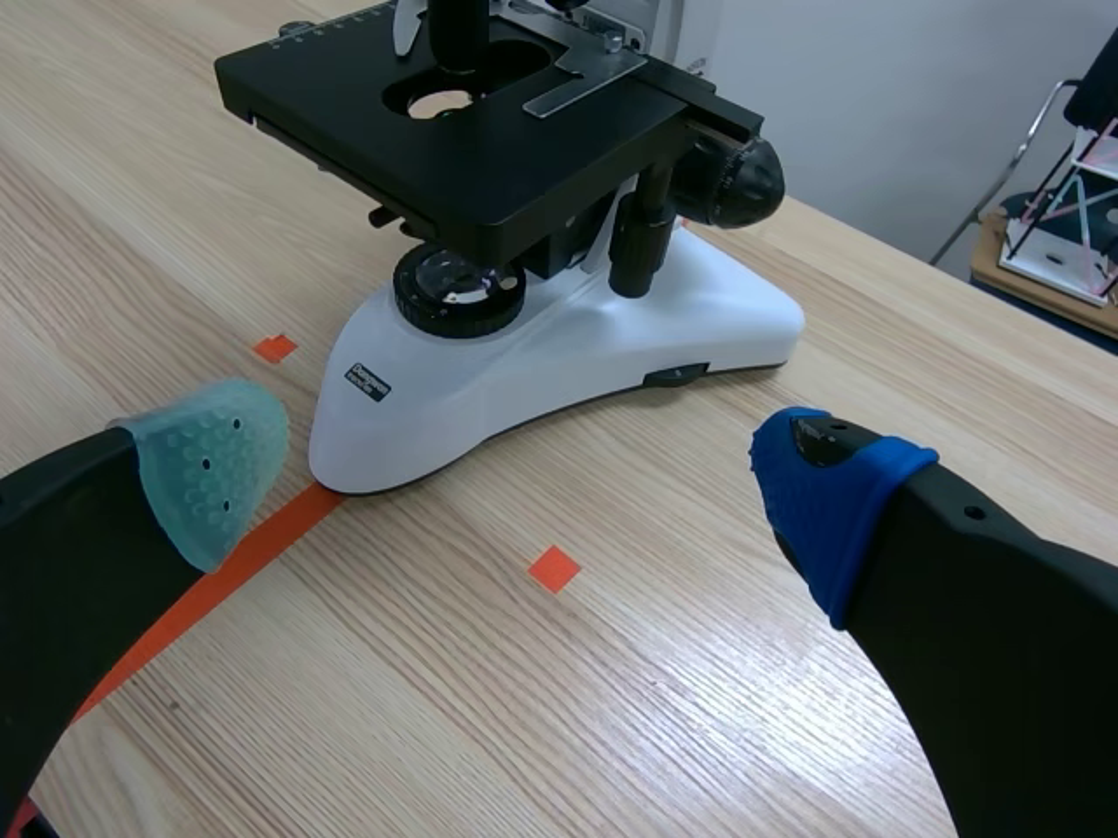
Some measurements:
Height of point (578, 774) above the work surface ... 0.0 cm.
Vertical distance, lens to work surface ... 31.2 cm.
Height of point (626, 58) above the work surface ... 18.6 cm.
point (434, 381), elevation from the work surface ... 6.3 cm.
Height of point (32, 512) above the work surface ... 23.9 cm.
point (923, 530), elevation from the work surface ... 24.1 cm.
